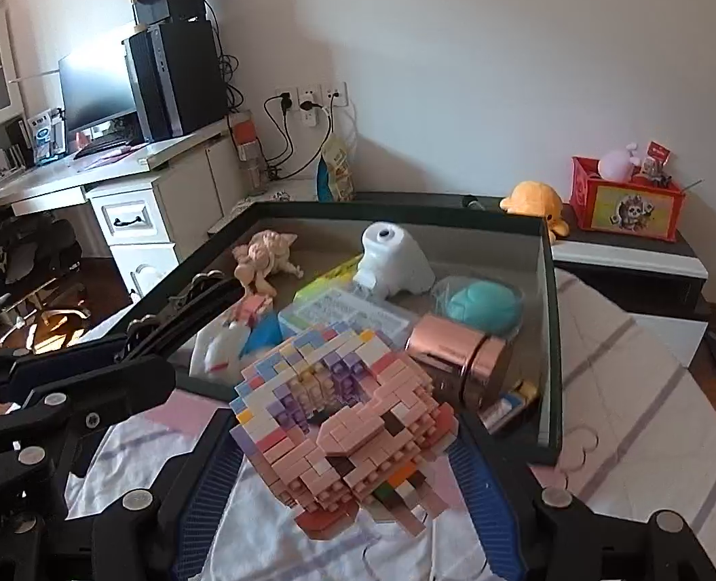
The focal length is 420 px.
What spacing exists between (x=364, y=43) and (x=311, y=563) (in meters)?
1.348

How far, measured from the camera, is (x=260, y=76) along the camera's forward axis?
129.9 cm

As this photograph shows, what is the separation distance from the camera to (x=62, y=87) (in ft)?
4.274

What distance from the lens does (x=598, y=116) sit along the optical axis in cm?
107.0

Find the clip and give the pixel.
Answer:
(189,310)

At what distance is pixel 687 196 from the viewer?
1.083m

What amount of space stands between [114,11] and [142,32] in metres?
0.628

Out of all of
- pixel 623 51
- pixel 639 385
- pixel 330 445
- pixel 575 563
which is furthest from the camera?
pixel 623 51

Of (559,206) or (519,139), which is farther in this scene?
(519,139)

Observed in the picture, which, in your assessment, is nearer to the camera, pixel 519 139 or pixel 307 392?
pixel 307 392

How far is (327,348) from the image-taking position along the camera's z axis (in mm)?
114

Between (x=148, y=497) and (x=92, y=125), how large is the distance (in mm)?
1833

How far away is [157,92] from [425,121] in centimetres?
83.9

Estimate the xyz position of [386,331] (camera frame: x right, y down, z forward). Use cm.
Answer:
(1.8, 2.5, 25.7)

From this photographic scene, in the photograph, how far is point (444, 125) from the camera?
1242 millimetres

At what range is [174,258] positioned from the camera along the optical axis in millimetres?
1123

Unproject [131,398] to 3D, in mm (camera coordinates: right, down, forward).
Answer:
(-72, 34, 116)

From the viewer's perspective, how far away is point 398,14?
1080 millimetres
